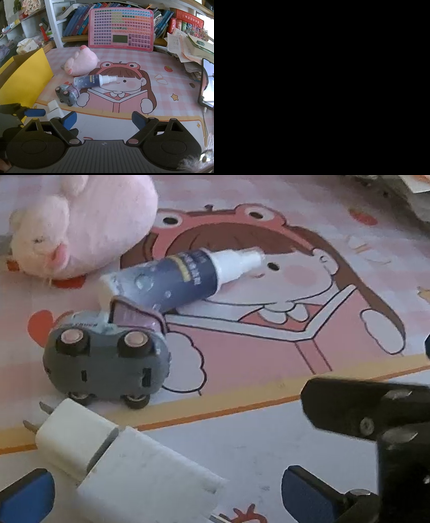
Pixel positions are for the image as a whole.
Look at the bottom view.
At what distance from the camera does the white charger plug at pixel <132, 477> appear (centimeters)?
14.0
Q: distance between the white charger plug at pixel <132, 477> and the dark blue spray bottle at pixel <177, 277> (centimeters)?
12.8
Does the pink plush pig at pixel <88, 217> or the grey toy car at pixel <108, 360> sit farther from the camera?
pink plush pig
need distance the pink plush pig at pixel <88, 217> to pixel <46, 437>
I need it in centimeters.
14.3
